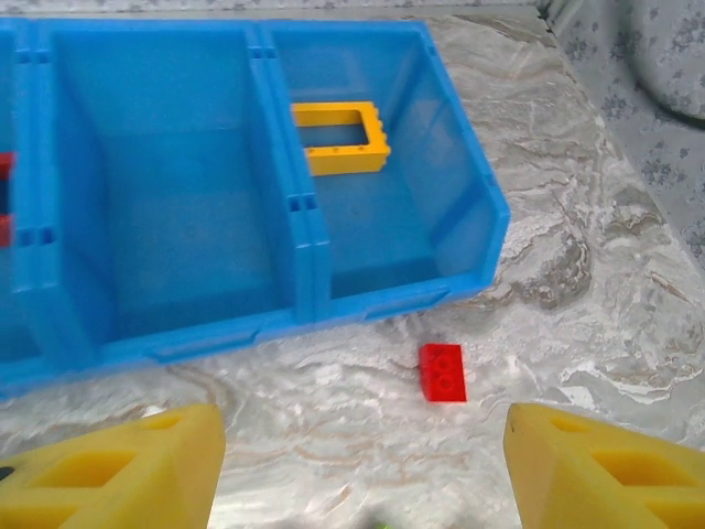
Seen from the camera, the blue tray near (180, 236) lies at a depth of 37 cm.
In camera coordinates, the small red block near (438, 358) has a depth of 36 cm.
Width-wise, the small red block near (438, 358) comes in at 3 cm.
